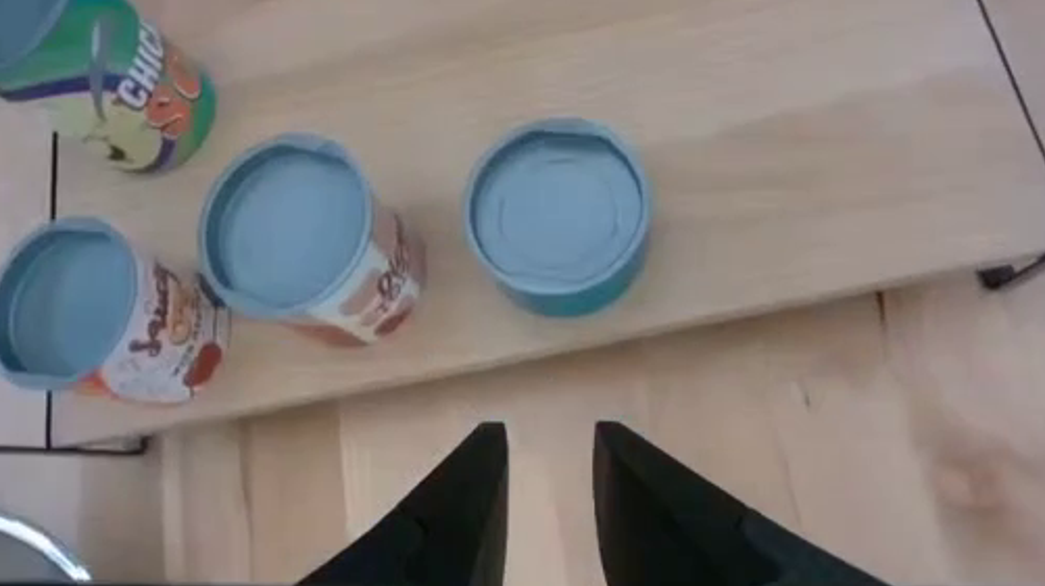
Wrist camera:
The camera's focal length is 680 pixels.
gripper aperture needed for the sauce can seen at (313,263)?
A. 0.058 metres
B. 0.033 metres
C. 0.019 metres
A
